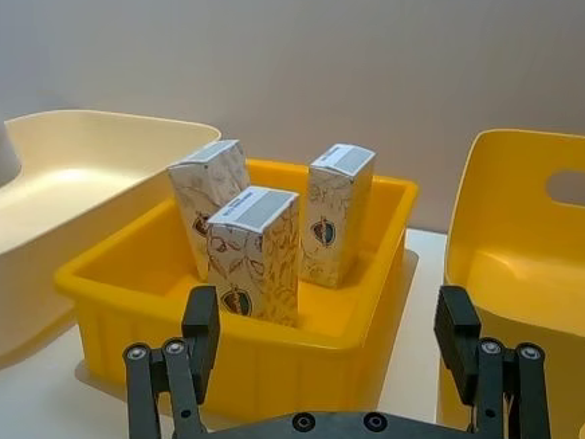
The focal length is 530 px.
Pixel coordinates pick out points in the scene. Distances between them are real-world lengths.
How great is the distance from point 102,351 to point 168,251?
0.11m

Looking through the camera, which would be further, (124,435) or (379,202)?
(379,202)

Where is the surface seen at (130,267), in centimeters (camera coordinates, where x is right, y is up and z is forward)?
(-10.9, -3.2, 35.7)

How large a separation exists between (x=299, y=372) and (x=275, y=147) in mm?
338

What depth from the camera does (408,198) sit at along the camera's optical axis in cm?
41.6

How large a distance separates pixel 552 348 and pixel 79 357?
28.2cm

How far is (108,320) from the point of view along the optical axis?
0.30 meters

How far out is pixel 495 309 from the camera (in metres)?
0.41

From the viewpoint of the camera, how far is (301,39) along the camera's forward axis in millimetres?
504

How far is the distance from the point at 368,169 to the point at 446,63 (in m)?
0.14

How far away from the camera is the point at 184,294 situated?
1.338 ft

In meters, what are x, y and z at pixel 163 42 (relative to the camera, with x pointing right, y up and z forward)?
(-0.140, 0.191, 0.561)

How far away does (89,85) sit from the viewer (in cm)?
62.1

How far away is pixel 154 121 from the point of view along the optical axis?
1.948 ft

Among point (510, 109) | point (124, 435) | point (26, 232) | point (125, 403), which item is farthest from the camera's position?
point (26, 232)

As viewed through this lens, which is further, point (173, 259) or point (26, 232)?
point (26, 232)

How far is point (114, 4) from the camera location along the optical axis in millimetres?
565

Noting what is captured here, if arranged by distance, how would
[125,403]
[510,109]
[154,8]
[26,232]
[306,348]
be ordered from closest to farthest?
[306,348]
[125,403]
[510,109]
[26,232]
[154,8]

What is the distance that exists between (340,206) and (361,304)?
0.12 meters

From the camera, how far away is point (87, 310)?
0.30 m

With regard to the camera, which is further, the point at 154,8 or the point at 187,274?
the point at 154,8

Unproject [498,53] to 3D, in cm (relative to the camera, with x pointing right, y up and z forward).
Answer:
(17.7, 14.4, 44.6)

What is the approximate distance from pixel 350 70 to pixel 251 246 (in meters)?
0.27
